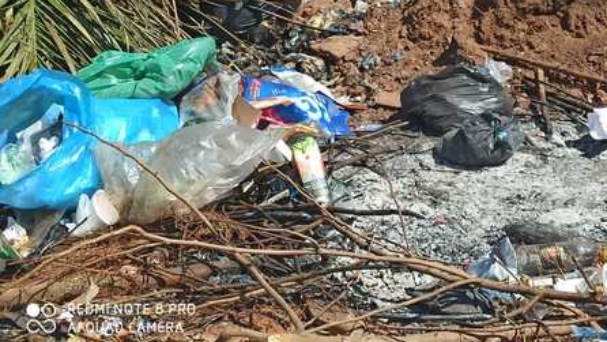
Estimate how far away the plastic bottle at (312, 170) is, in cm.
500.4
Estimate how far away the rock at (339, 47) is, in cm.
699.6
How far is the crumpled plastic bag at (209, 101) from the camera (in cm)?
552.7
